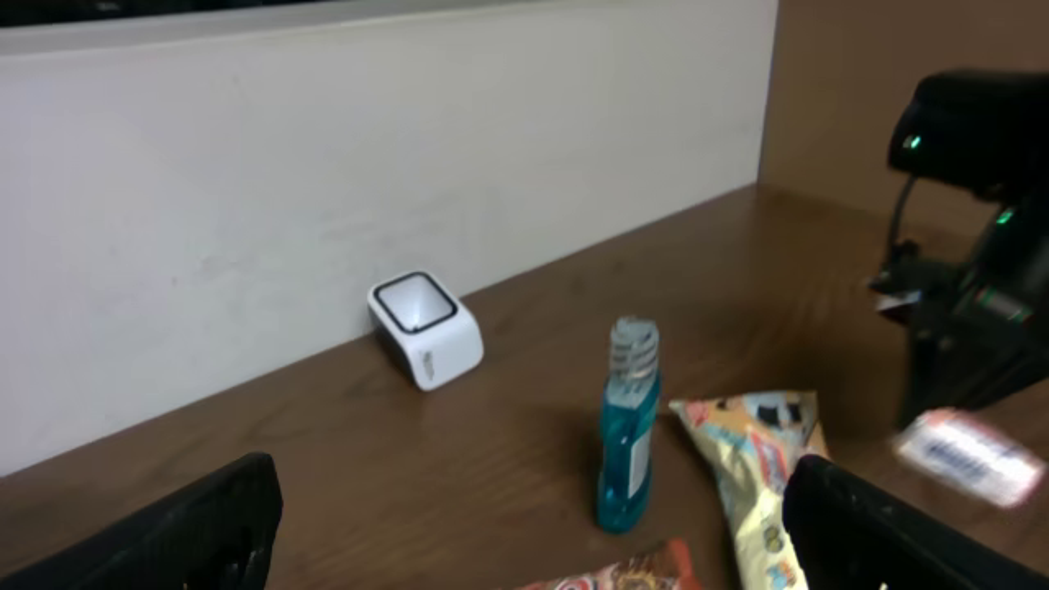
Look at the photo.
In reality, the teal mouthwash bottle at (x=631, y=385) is 0.04 meters wide.
